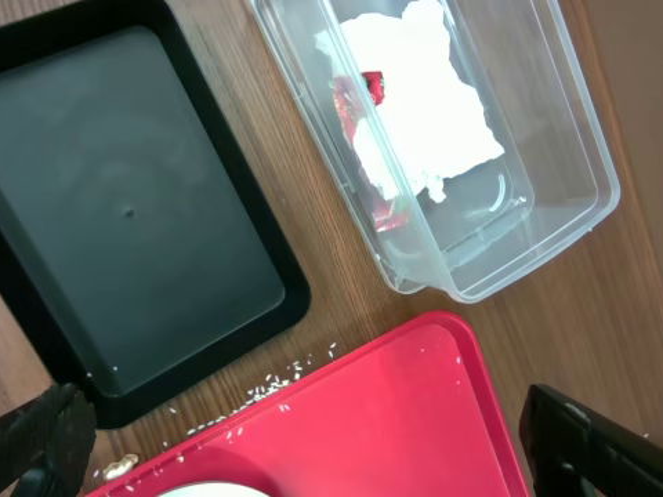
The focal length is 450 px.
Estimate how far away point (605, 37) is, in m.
0.487
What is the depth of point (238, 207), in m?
0.371
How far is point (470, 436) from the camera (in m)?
0.447
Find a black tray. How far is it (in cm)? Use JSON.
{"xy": [55, 116], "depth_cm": 32.8}
